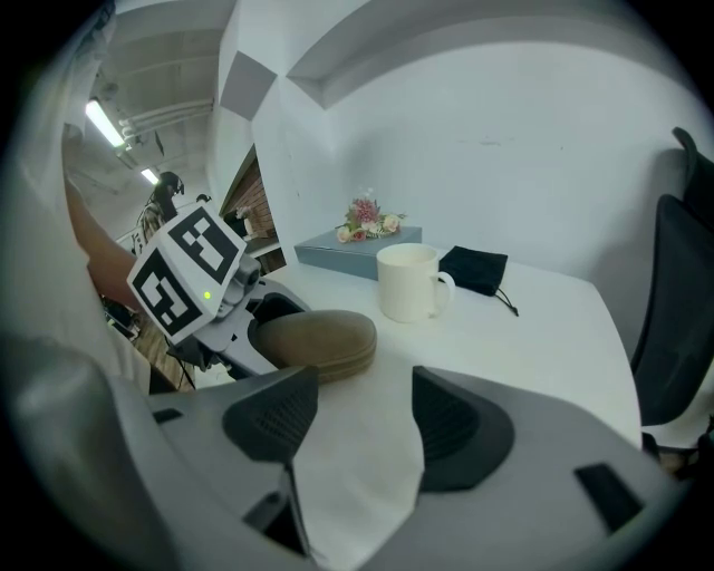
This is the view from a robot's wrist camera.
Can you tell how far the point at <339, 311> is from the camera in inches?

8.0

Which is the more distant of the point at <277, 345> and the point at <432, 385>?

point at <277, 345>

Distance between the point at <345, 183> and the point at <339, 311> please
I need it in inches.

24.8

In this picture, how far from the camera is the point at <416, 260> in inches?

10.0

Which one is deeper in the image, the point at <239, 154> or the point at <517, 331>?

point at <239, 154>

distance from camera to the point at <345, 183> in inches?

25.1

